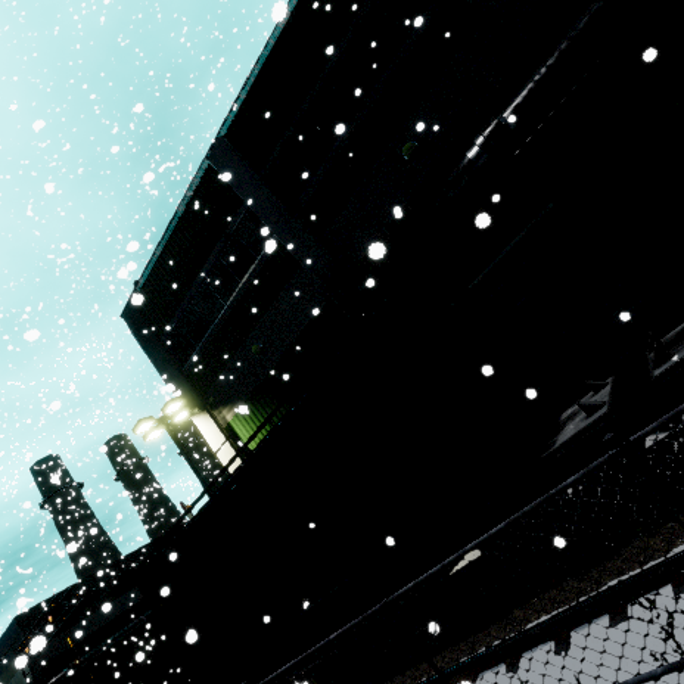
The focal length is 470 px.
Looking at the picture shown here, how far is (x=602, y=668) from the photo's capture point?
4948mm

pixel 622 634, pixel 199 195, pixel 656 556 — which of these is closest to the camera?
pixel 622 634

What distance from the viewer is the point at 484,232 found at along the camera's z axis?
1237cm

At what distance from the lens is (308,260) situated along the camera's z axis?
564 inches

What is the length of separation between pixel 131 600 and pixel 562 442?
37436 mm

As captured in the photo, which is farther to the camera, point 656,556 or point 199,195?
point 199,195

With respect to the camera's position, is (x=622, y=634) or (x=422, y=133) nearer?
(x=622, y=634)

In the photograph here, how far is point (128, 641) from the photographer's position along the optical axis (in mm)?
31238

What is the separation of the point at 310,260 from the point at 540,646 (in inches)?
429

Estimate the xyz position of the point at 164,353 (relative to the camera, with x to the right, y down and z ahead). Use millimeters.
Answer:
(-7312, 412, 18718)

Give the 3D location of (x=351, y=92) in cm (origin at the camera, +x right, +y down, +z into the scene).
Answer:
(22, -737, 1384)

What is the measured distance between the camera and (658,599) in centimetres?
525

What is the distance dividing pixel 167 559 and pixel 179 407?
6.98 meters

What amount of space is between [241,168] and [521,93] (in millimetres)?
9092

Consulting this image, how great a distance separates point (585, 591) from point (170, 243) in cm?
1692

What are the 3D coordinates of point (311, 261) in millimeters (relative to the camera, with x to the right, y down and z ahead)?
(-1017, -2558, 14765)

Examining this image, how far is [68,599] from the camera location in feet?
103

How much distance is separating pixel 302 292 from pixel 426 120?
20.1ft

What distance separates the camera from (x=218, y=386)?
17.7 m

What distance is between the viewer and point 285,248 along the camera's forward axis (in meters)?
15.5

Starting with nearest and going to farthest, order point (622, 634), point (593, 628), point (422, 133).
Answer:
point (622, 634) → point (593, 628) → point (422, 133)

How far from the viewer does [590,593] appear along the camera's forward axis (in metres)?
6.70
